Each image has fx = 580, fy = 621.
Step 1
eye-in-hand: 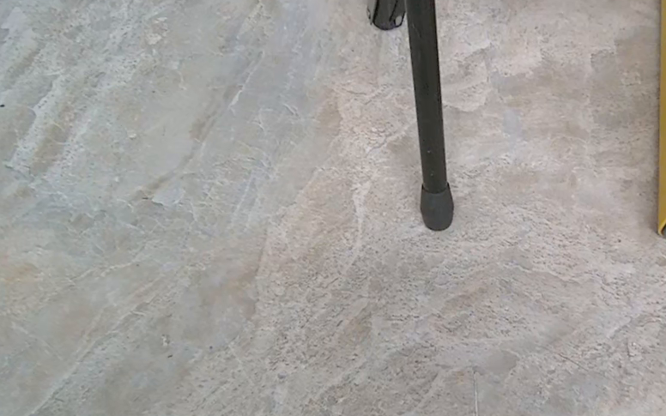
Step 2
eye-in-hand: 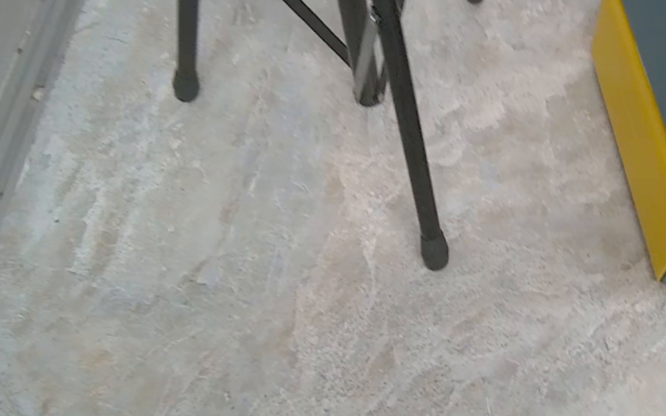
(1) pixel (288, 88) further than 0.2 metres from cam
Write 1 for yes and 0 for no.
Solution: 1
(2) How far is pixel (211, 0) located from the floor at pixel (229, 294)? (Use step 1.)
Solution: 0.191 metres.
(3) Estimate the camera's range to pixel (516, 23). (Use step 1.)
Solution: 0.366 metres.
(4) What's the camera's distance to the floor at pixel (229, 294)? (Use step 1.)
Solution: 0.315 metres.
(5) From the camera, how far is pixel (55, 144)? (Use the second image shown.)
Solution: 0.482 metres.
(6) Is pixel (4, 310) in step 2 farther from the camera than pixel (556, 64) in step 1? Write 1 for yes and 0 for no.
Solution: 1
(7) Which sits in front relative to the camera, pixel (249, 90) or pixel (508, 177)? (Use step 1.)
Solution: Pixel (508, 177).
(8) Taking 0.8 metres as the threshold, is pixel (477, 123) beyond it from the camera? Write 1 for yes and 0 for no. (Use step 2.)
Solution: 0
